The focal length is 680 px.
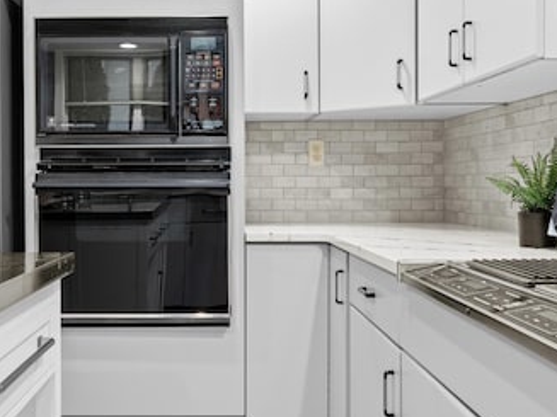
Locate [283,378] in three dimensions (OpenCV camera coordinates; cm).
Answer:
(2, 64, 255)

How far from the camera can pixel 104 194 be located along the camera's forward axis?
2428 millimetres

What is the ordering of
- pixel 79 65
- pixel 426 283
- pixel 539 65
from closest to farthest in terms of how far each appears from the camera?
pixel 426 283 → pixel 539 65 → pixel 79 65

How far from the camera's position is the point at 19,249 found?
251cm

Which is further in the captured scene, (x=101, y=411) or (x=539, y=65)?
(x=101, y=411)

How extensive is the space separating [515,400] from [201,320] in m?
1.61

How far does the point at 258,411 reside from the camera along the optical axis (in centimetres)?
255

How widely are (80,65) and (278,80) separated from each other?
2.60ft

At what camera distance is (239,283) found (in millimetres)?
2521

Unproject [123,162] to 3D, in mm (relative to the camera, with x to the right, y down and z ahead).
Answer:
(-574, -170, 2468)

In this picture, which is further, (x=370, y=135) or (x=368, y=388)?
(x=370, y=135)

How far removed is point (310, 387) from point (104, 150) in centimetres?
117

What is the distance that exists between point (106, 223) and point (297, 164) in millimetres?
1030

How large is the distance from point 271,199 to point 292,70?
2.16ft

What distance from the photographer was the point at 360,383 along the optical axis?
6.84 feet

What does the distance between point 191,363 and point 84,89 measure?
1.09 m

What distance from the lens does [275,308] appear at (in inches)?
100

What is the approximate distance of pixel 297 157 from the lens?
10.3ft

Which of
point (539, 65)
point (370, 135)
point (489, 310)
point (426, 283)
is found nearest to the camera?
point (489, 310)

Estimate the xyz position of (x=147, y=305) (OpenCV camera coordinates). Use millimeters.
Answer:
(-485, 357, 2478)

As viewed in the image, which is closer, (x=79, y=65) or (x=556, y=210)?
(x=556, y=210)

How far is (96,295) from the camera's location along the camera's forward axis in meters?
2.46

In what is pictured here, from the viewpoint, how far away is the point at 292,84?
2757 millimetres
